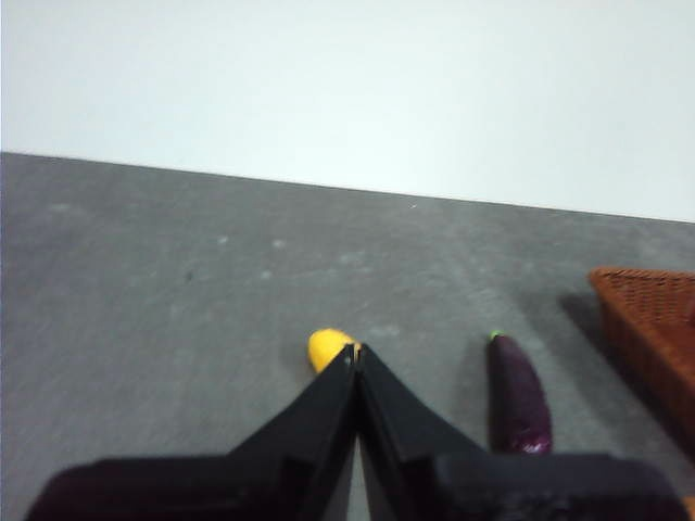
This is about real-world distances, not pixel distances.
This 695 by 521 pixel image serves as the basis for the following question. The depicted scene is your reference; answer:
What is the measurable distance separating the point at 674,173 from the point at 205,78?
2.557ft

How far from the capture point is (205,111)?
664 millimetres

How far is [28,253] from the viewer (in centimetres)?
47.8

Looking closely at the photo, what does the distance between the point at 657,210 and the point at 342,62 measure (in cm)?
63.4

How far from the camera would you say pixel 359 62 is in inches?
26.08

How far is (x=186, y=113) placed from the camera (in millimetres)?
662

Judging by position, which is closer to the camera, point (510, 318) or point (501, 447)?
point (501, 447)

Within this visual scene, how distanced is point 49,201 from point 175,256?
17.9cm

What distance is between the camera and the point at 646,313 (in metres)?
0.572

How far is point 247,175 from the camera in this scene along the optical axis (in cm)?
72.4

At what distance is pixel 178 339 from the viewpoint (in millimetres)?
418

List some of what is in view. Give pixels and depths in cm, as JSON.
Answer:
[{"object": "eggplant", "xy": [518, 395], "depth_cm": 39.2}, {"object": "yellow vegetable", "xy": [325, 348], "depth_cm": 40.2}]

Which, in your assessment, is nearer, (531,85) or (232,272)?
(232,272)

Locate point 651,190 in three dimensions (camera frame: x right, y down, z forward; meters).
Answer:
(0.517, -0.124, 0.868)

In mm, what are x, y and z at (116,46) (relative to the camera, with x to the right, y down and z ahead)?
(-291, -262, 603)

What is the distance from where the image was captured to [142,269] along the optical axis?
19.34 inches

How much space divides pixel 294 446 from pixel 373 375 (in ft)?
0.109

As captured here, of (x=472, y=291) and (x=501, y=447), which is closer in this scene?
(x=501, y=447)
